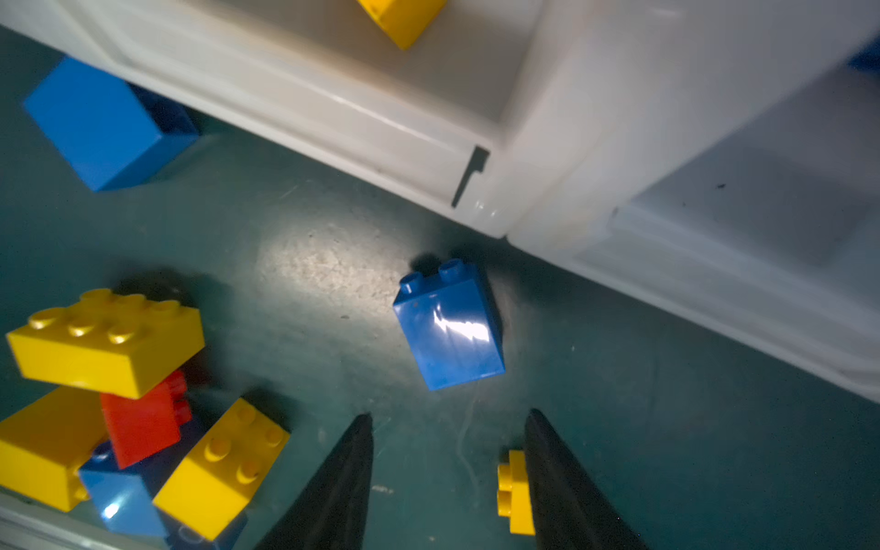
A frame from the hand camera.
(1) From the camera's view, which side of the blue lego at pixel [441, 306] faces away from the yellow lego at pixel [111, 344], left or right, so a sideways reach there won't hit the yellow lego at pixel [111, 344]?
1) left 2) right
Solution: 2) right
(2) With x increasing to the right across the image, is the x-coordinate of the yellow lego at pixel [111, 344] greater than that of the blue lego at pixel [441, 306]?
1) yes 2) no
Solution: 2) no
